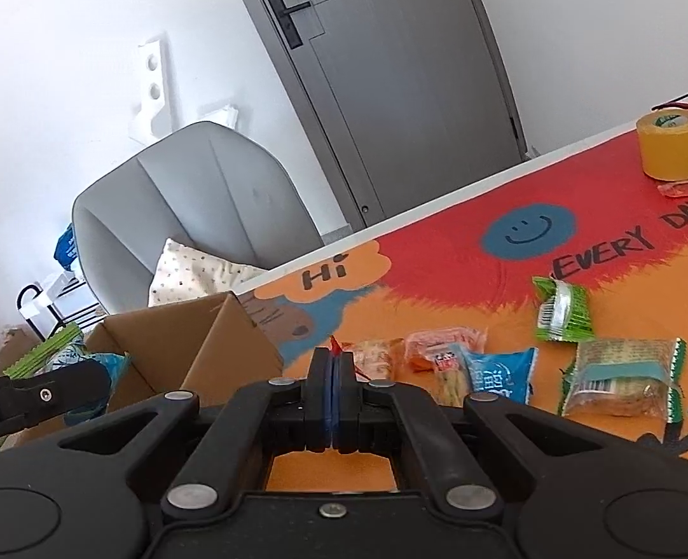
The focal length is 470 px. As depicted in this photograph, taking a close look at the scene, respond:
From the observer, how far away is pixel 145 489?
6.6 cm

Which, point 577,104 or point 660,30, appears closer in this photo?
point 660,30

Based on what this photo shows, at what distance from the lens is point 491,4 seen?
5.093ft

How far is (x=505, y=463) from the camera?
2.84 inches

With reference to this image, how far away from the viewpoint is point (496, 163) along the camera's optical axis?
79.44 inches

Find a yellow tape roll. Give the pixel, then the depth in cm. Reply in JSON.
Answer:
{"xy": [673, 145], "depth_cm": 36.2}

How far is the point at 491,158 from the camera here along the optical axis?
200.6 cm

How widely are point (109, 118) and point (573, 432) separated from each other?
210.6 centimetres

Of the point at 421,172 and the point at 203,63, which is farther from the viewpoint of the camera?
the point at 421,172

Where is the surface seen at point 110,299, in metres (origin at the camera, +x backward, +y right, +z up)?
(-0.825, -0.440, -0.044)

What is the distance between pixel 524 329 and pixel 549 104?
1483mm

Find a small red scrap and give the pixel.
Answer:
(336, 346)

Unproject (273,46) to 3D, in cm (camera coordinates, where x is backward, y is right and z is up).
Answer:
(-168.5, -27.3, 90.8)

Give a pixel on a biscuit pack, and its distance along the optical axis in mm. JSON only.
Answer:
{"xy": [622, 380], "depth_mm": 238}

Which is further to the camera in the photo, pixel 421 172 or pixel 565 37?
pixel 421 172

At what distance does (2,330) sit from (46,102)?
1374mm

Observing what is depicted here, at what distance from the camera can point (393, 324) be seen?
1.331 feet

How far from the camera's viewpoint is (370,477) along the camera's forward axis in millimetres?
286

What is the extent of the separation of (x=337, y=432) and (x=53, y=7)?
85.98 inches

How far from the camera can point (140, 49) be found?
5.291 feet

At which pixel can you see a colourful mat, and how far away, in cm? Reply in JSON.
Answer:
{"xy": [447, 247], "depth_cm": 46.9}
